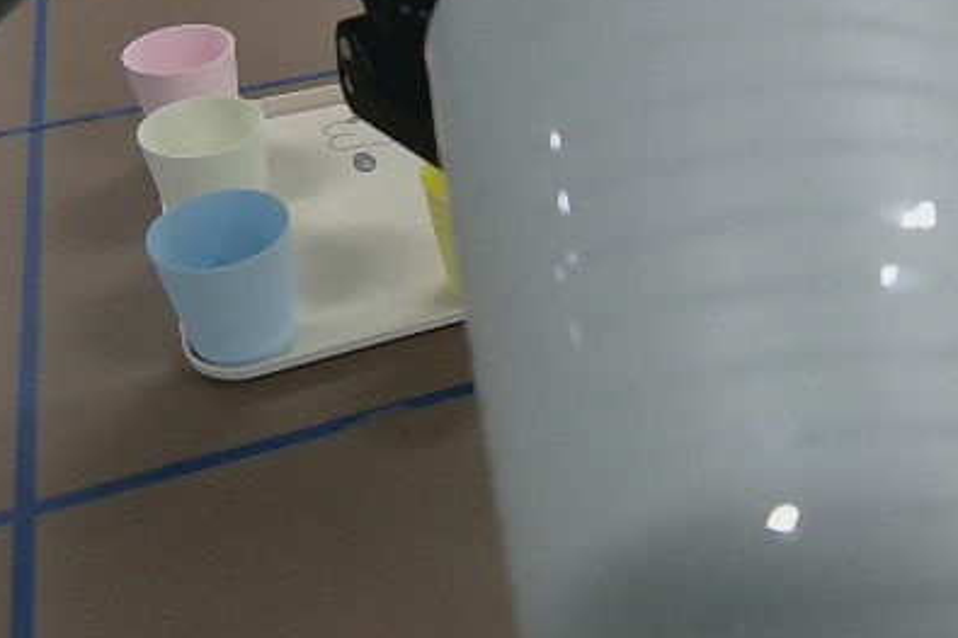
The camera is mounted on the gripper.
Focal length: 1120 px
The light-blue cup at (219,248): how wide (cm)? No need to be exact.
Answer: Approx. 7 centimeters.
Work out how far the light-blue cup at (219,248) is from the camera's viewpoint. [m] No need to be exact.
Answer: Approx. 0.65 meters.
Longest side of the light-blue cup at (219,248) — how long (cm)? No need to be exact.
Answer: Approx. 10 centimeters.
